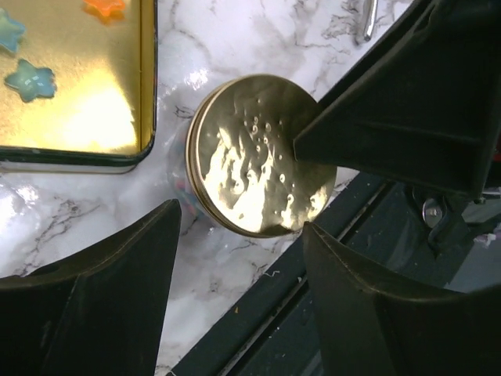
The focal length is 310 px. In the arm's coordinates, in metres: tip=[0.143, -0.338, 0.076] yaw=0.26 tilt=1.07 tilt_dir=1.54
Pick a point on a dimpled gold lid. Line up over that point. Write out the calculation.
Dimpled gold lid: pixel (261, 193)
Where the gripper would land: (239, 230)
Error right in the picture ≈ 0.010 m
Error up in the picture ≈ 0.018 m
Picture right, in the arm's axes = (cos(yaw), sin(yaw)) = (cos(0.26), sin(0.26)) = (0.966, 0.257)
Picture up, in the arm's axes = (-sin(yaw), cos(yaw)) = (-0.257, 0.966)
Move = error right × picture right + error up × picture up = 0.010 × (0.966, 0.257) + 0.018 × (-0.257, 0.966) = (0.005, 0.020) m
New position = tip + move = (0.143, -0.338) + (0.005, 0.020) = (0.148, -0.318) m
Length of the move = √(0.005² + 0.020²) = 0.021 m
Lined up before the move (within 0.02 m)? 0.021 ≥ 0.02, so no
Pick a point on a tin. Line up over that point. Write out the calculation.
Tin: pixel (95, 127)
Where the gripper would land: (239, 230)
Error right in the picture ≈ -0.066 m
Error up in the picture ≈ 0.060 m
Picture right, in the arm's axes = (cos(yaw), sin(yaw)) = (cos(0.26), sin(0.26)) = (0.966, 0.257)
Picture up, in the arm's axes = (-sin(yaw), cos(yaw)) = (-0.257, 0.966)
Move = error right × picture right + error up × picture up = -0.066 × (0.966, 0.257) + 0.060 × (-0.257, 0.966) = (-0.079, 0.041) m
New position = tip + move = (0.143, -0.338) + (-0.079, 0.041) = (0.064, -0.297) m
Length of the move = √((-0.079)² + 0.041²) = 0.089 m
Lined up before the move (within 0.02 m)? 0.089 ≥ 0.02, so no
